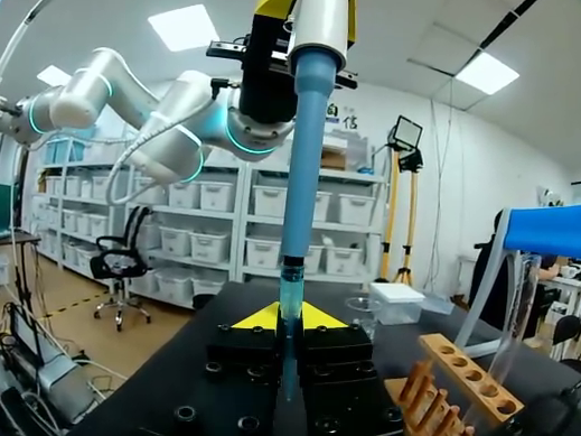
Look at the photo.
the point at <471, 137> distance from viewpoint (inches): 91.5
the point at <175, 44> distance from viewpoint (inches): 67.7
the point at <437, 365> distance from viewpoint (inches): 10.7
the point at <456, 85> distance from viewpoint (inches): 74.2
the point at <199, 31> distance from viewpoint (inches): 62.8
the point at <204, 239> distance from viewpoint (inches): 70.5
